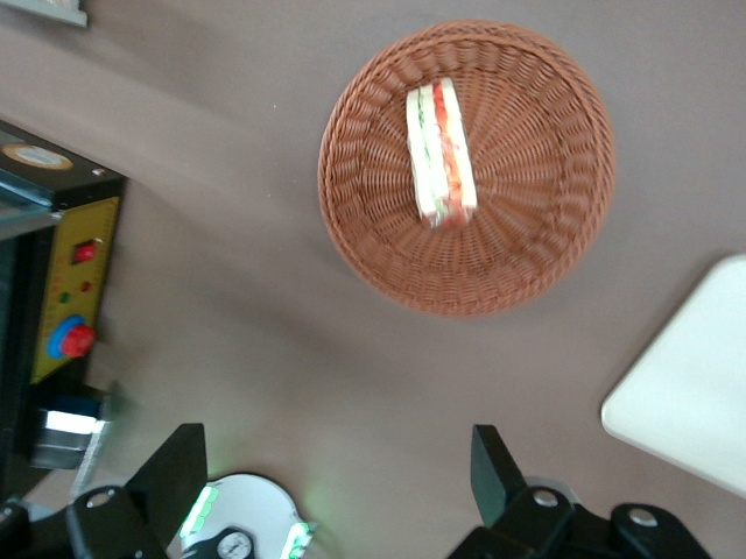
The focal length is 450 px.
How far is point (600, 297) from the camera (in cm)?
53.8
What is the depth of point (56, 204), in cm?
44.8
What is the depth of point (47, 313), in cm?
50.6
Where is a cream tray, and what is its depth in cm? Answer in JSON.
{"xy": [701, 372], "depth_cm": 55.5}
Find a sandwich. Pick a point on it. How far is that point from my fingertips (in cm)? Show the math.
Where the fingertips would meet: at (342, 430), depth ≈ 16.3 cm
Sandwich: at (440, 151), depth ≈ 41.2 cm
Ahead = object depth - fingertip depth = 41.2 - 16.3 = 24.9 cm
Right of the fingertips ≈ 7.0 cm
Down from the fingertips ≈ -17.4 cm
Distance = √(ahead² + right² + down²) = √(24.9² + 7.0² + (-17.4)²) = 31.2 cm
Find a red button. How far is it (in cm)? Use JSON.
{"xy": [79, 341], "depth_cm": 56.2}
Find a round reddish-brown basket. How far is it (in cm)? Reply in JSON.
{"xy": [523, 233], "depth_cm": 50.9}
